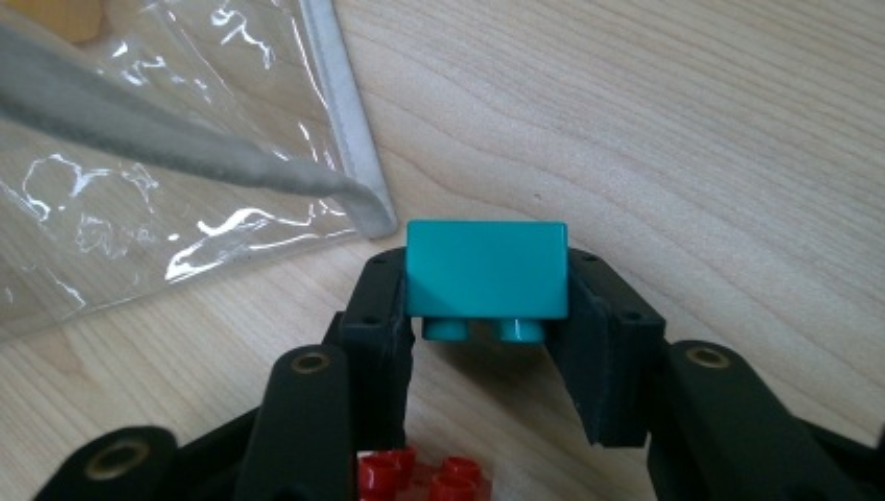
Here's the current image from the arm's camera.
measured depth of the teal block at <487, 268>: 0.085 metres
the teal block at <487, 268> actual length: 0.030 metres
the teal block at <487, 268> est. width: 0.018 metres
